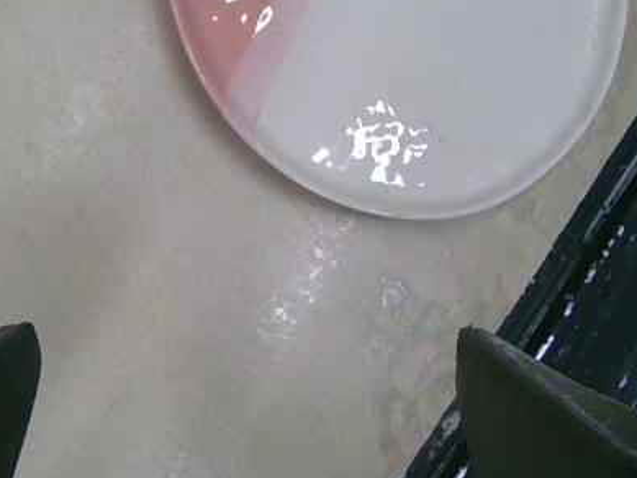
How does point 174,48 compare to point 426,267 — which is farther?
point 426,267

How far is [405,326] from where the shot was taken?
0.31 meters

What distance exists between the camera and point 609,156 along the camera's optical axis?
0.34 m

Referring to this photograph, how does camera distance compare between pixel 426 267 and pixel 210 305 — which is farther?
pixel 426 267

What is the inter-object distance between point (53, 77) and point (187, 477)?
0.16m

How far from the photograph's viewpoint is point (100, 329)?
0.26 metres

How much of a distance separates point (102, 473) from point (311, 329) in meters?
0.10

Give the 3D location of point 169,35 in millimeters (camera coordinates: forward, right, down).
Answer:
(265, -57, -78)

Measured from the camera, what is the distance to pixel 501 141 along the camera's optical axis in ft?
1.05

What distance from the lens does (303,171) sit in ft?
0.93

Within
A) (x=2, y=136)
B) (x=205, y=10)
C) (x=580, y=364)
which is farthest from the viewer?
(x=580, y=364)

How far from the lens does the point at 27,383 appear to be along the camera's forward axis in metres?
0.14

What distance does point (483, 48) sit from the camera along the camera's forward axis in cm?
31.3

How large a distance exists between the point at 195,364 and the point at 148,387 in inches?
0.78

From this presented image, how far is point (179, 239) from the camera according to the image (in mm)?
269

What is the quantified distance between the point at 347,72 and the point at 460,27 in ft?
0.19

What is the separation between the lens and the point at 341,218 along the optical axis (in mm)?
295

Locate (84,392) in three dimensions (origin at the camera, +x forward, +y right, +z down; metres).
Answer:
(0.259, -0.087, 0.057)

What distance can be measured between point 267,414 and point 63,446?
7.9 centimetres

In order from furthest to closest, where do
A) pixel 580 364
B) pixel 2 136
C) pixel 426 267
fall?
pixel 580 364 → pixel 426 267 → pixel 2 136

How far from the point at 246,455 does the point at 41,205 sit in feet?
0.41

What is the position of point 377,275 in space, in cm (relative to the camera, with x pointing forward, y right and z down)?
(30.1, 2.4, 1.5)

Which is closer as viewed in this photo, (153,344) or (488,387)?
(488,387)
